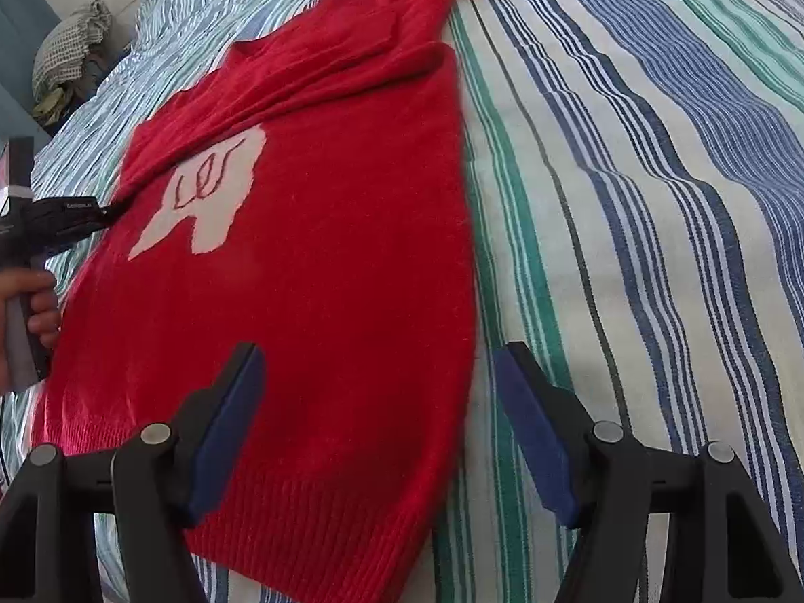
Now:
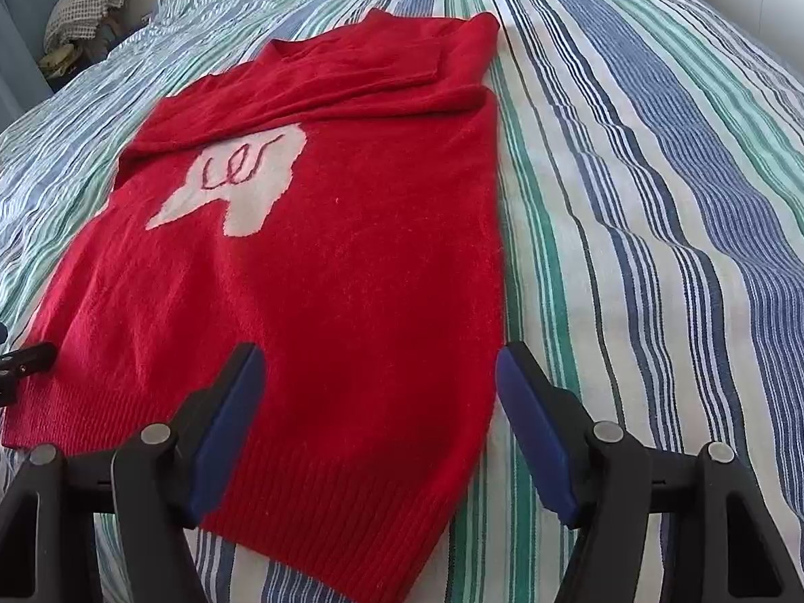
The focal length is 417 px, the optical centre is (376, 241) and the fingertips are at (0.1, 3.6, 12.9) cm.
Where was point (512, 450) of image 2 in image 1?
[494, 454]
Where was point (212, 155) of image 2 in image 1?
[183, 172]
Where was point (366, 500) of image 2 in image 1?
[340, 519]
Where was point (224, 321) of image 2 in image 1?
[198, 342]
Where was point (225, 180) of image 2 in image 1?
[194, 195]
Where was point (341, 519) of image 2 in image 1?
[318, 540]
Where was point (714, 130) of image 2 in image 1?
[701, 39]
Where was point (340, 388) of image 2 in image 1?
[307, 398]
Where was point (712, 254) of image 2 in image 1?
[719, 184]
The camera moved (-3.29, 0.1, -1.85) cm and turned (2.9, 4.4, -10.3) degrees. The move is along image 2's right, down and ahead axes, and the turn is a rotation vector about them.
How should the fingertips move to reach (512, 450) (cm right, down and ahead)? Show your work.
Match in image 1: (494, 454)
Lens distortion: too large to triangulate
Depth by eye ≈ 12.9 cm
Right of the camera ≈ 4.8 cm
Down from the camera ≈ 7.4 cm
Offset = (right, down, depth) − fingertips = (4.8, 7.4, 12.9) − (0.1, 3.6, 12.9) = (4.7, 3.8, 0.0) cm
Between the fingers? no
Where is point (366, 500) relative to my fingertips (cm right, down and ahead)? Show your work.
Match in image 1: (340, 519)
Lens distortion: too large to triangulate
Depth by eye ≈ 12.5 cm
Right of the camera ≈ -0.3 cm
Down from the camera ≈ 9.0 cm
Offset = (right, down, depth) − fingertips = (-0.3, 9.0, 12.5) − (0.1, 3.6, 12.9) = (-0.4, 5.4, -0.4) cm
Between the fingers? no
